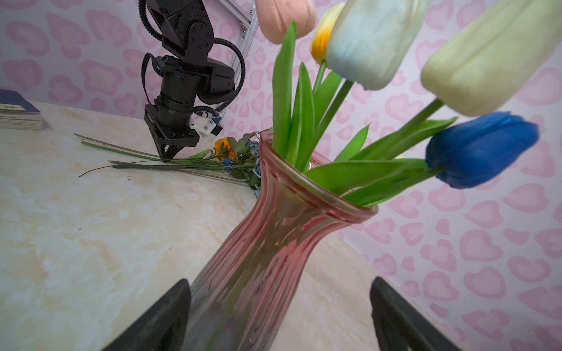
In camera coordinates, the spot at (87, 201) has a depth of 27.5 cm.
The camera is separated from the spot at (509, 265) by 43.9 cm.
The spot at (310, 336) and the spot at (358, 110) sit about 53.0 cm from each other.
